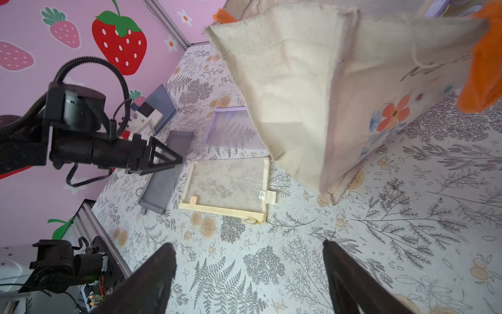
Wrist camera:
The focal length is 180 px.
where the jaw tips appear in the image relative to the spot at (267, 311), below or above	above
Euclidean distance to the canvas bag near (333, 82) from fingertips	12.9 cm
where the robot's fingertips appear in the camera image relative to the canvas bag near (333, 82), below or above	below
